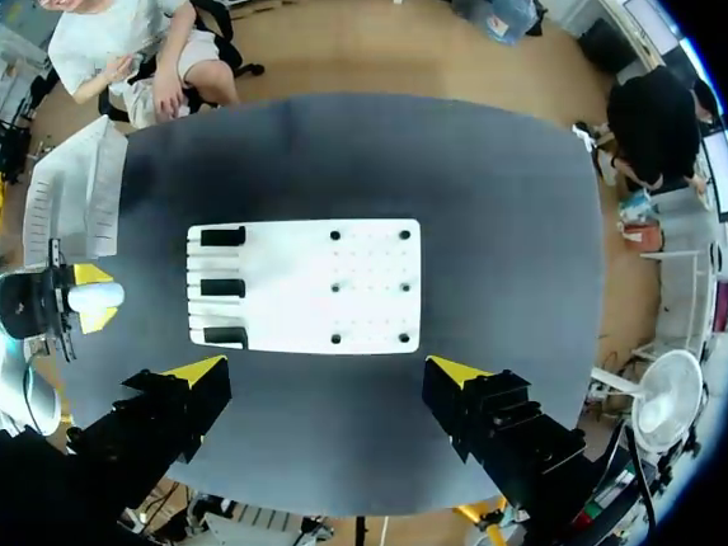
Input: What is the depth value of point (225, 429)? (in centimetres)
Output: 31.1
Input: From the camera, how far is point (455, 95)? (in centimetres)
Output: 107.8
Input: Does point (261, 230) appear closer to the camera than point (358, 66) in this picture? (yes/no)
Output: yes
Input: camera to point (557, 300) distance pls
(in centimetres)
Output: 33.3
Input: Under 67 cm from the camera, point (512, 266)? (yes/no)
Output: yes
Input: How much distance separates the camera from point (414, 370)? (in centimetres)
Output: 32.2
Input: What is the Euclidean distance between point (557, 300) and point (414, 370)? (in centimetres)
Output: 24.5
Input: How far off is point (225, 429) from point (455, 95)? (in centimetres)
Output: 151.2
